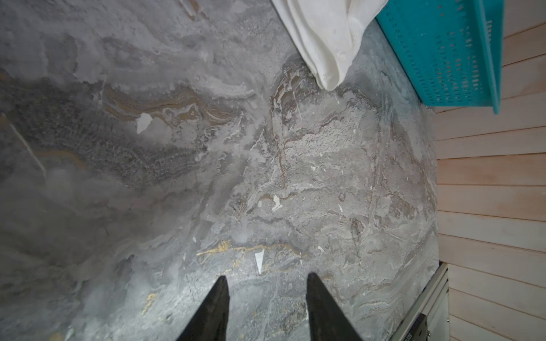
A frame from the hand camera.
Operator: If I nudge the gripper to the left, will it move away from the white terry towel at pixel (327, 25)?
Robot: Yes
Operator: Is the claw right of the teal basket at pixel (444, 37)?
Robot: No
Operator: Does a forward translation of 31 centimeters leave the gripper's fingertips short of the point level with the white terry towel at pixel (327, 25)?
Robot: No
